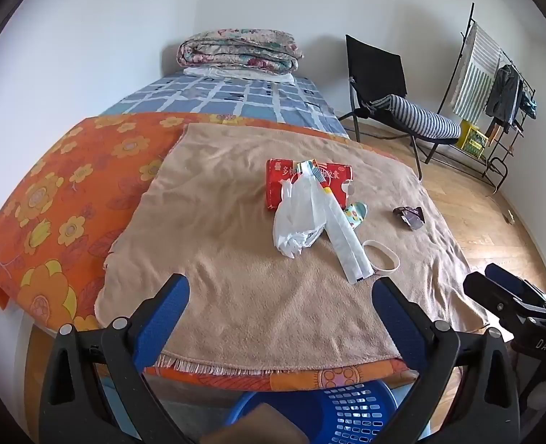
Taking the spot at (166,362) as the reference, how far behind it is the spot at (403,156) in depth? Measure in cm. 127.5
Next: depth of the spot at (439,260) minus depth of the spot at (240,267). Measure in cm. 6.5
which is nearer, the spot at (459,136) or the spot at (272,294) spot at (272,294)
